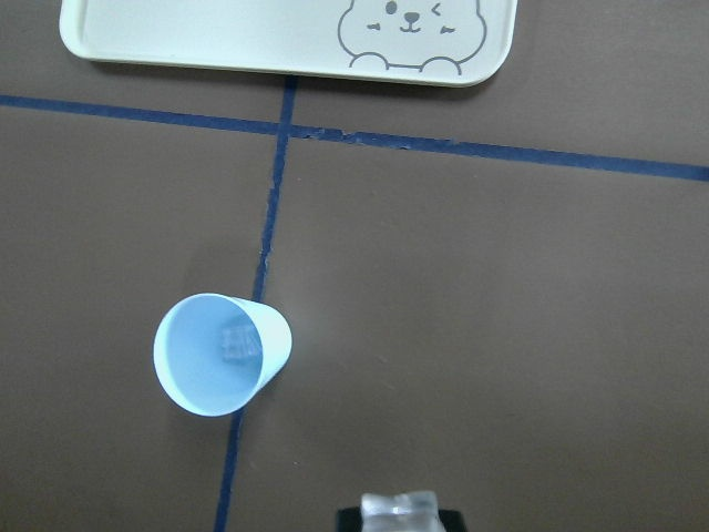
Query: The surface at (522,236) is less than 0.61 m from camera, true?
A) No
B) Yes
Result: B)
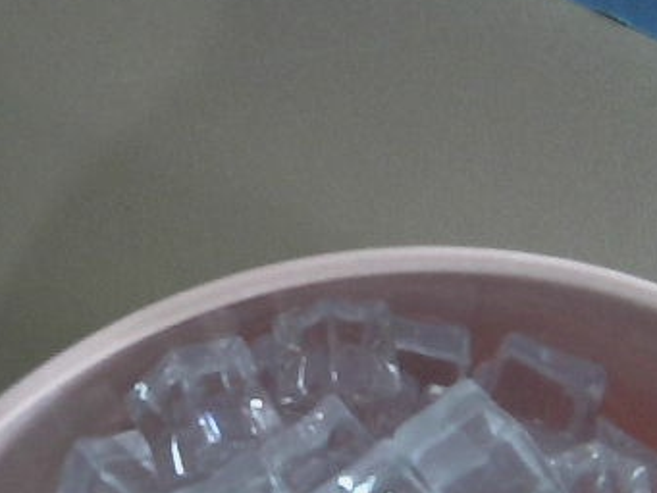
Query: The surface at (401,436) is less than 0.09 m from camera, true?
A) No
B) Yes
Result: A)
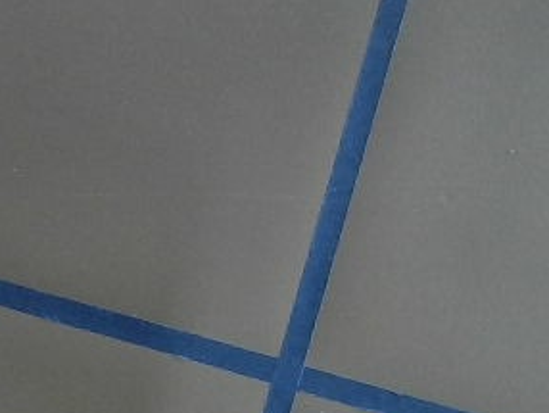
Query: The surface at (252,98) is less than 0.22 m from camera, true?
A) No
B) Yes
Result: A)
